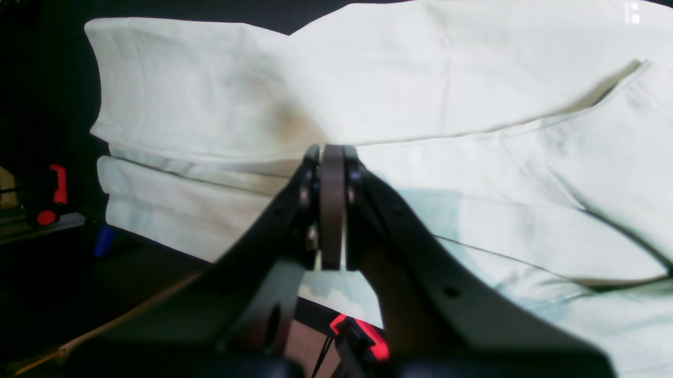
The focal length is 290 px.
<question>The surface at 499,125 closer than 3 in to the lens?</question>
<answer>no</answer>
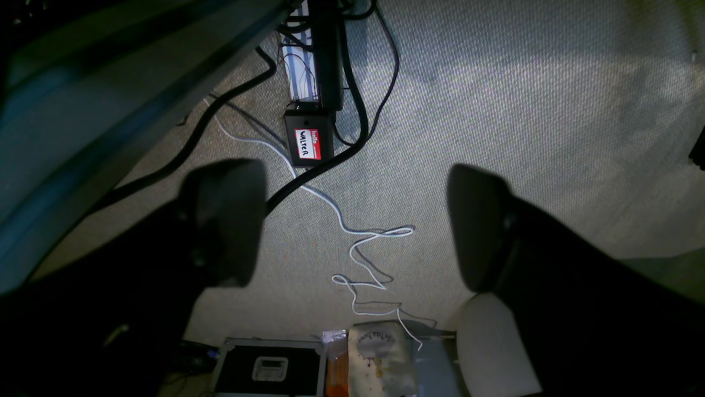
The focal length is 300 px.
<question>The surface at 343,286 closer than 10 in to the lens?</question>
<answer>no</answer>
